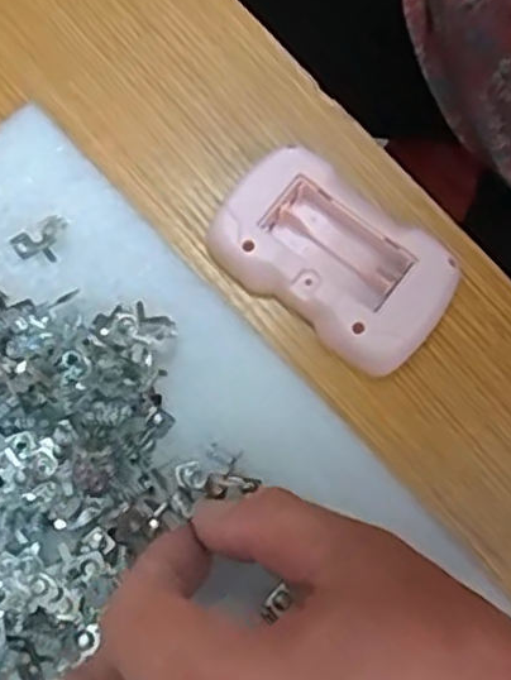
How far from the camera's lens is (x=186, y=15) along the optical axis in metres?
0.325

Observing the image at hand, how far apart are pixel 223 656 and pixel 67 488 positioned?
96mm

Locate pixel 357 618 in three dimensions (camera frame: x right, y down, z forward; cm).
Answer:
(2.3, 6.3, 18.2)

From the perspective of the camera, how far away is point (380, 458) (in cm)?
28.2

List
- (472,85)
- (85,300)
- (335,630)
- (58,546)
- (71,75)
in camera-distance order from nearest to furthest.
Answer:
(335,630)
(58,546)
(85,300)
(71,75)
(472,85)

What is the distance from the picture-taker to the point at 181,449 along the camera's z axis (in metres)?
0.272

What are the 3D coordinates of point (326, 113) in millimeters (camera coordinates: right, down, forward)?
(28, -89, 313)

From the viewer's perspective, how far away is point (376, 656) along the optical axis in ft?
0.575

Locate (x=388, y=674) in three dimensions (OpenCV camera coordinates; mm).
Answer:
(29, 72, 173)

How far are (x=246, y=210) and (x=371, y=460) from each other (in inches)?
3.88

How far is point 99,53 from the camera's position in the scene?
1.045ft

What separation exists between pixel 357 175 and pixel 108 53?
0.362ft

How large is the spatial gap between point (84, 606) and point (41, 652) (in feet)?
0.064

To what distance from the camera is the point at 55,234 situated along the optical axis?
292 mm

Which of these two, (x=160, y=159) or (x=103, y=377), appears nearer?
(x=103, y=377)

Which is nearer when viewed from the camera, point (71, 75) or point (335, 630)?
point (335, 630)

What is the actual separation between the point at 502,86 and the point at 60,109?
21.7cm

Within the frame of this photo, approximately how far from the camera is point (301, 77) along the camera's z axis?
1.040ft

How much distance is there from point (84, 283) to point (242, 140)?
0.083 meters

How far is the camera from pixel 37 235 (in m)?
0.293

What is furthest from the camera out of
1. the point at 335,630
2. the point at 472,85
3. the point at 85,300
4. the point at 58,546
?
the point at 472,85

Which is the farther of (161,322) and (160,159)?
(160,159)

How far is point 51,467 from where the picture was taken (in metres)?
0.262
